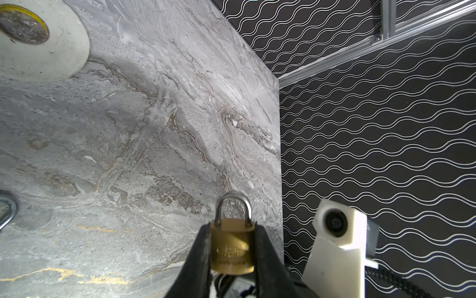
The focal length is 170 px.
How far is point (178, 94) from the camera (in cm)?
35.2
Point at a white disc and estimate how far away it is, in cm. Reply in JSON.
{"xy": [38, 62], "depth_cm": 19.7}
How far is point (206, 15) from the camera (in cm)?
46.0
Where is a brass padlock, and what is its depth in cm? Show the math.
Position in the image: (232, 231)
Edge pixels: (211, 233), (253, 233)
Size in the image = 253 − 211 = 42 px
Actual size ≈ 2.2 cm
Depth = focal length × actual size ÷ size in the image = 170 × 2.2 ÷ 42 = 8.9 cm
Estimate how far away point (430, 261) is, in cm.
39.2
